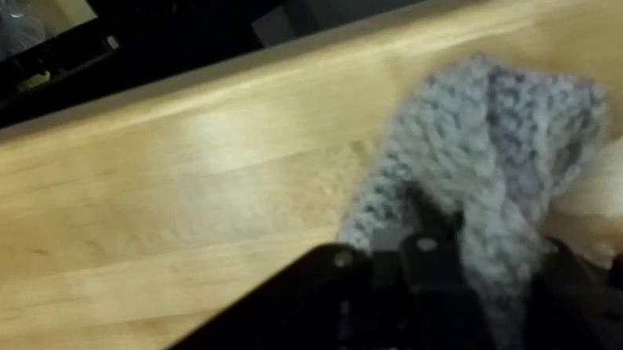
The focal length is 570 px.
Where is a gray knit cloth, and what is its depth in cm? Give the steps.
Pixel: (492, 141)
Edges: (381, 146), (545, 213)
Size in the image = sqrt((545 - 381)**2 + (213 - 146)**2) = 177 px
Actual size ~ 4.5 cm
Distance = focal length * actual size / size in the image = 570 * 4.5 / 177 = 14.5 cm
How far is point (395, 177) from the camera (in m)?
0.15
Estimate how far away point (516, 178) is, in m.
0.13
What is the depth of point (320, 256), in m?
0.12
